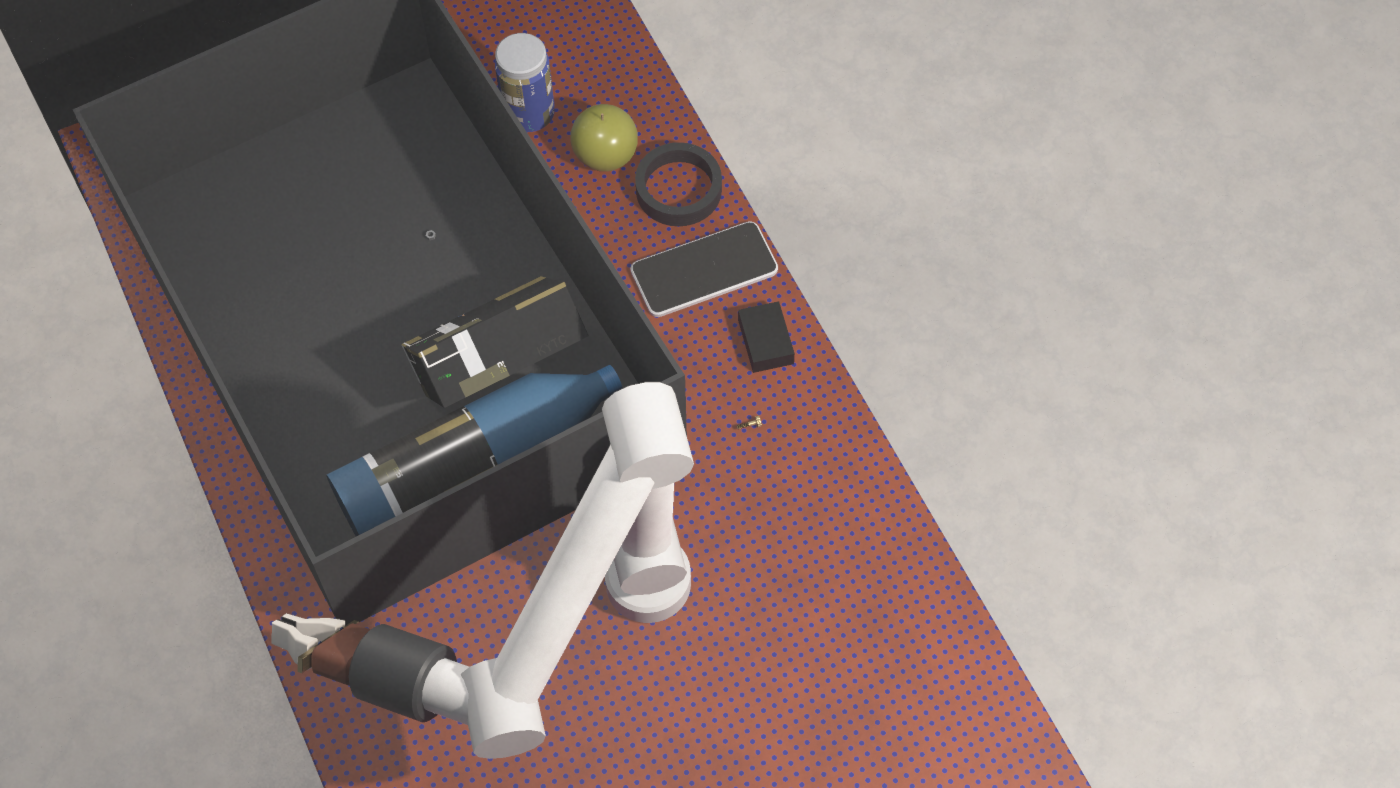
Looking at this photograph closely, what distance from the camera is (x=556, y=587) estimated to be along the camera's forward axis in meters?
1.817

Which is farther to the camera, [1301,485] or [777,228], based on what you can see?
[777,228]

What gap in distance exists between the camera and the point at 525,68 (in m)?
2.257

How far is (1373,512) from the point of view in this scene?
2.839m

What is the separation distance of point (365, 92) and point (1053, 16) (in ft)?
4.270

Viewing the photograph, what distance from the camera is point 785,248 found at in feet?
9.994

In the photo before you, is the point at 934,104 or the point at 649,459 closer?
the point at 649,459

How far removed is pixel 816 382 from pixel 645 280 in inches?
8.72

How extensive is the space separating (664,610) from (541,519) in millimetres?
164

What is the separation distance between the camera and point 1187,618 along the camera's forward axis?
2768mm

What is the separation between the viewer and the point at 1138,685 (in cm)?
272.4

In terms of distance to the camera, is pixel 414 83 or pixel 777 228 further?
pixel 777 228

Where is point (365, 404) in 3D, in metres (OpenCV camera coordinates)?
(-0.356, 0.011, 2.190)

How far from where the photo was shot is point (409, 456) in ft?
6.769

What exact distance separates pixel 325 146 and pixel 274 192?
8.1cm

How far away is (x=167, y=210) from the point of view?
2.307m

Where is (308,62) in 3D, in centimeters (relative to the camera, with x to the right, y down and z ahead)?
(-43.7, -37.0, 229.7)

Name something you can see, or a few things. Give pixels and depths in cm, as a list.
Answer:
- jar (525, 79): 226.9 cm
